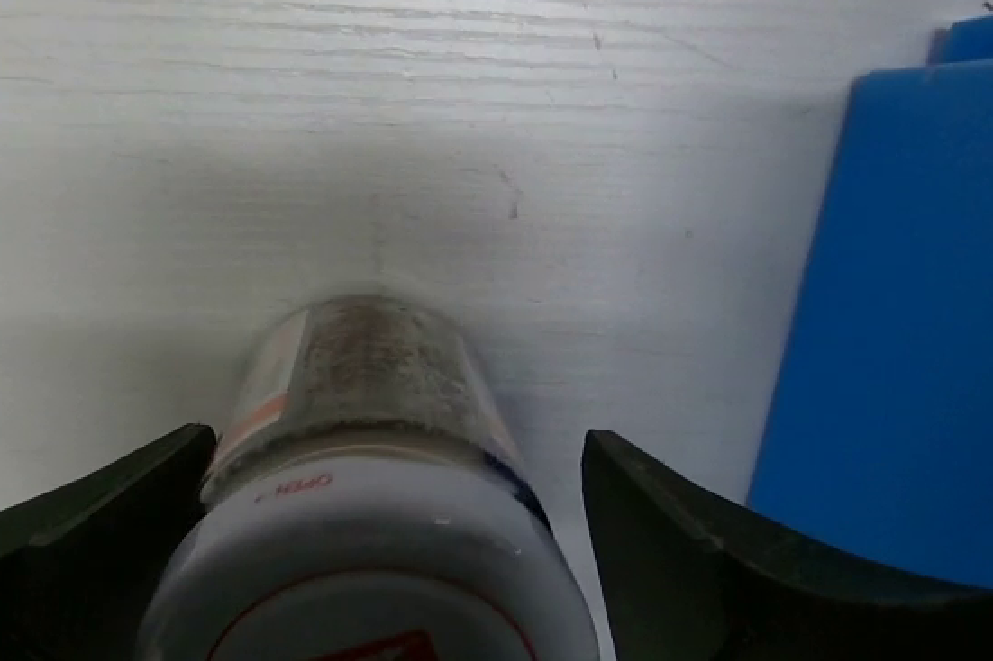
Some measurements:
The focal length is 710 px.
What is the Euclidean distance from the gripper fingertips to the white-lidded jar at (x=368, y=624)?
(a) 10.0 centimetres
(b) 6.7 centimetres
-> (b)
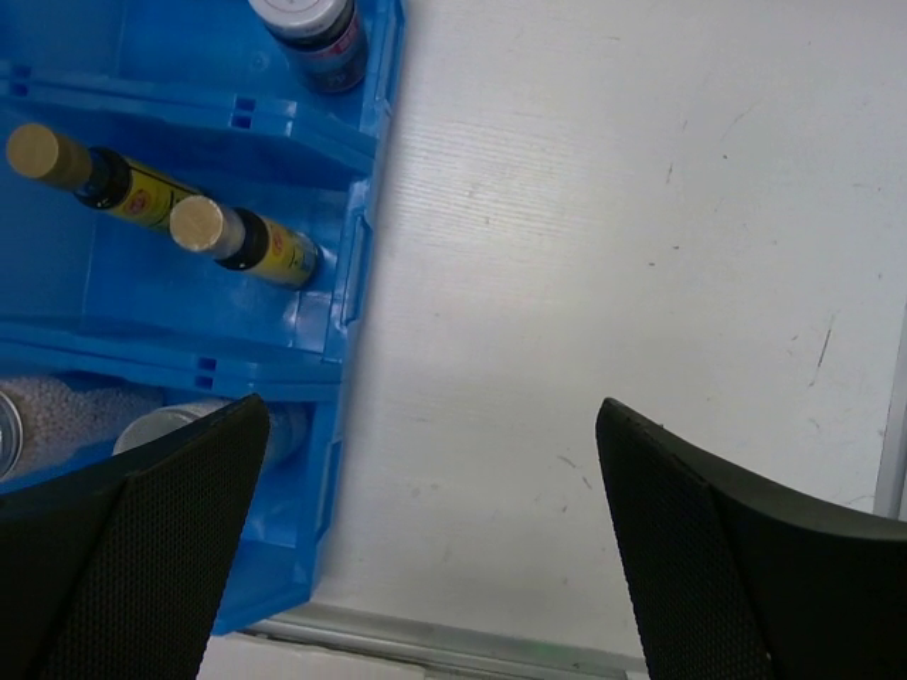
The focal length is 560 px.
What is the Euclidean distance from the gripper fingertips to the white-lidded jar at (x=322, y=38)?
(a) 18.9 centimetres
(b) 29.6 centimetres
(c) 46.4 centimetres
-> (b)
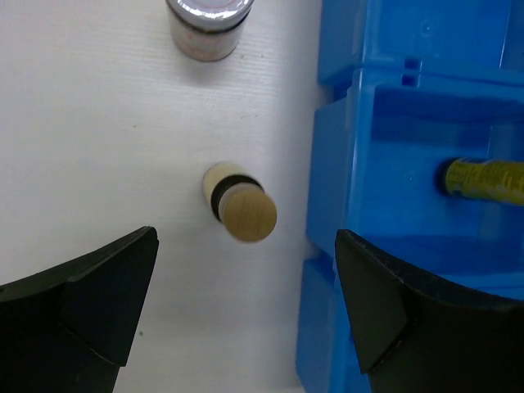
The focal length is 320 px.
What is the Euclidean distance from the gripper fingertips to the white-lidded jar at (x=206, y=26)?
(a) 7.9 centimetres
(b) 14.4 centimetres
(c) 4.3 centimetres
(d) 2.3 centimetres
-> (b)
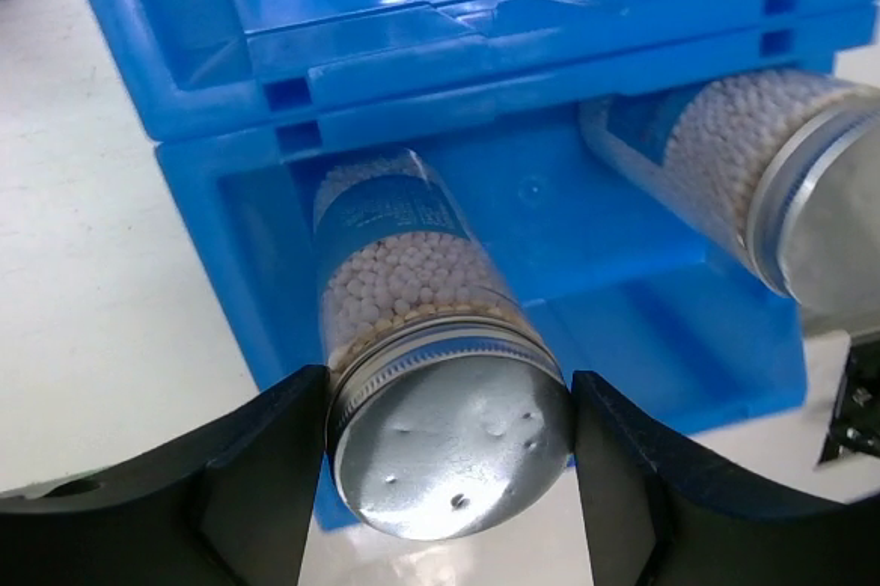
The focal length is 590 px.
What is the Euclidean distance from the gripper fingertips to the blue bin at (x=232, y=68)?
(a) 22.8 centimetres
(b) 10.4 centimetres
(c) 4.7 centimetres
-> (b)
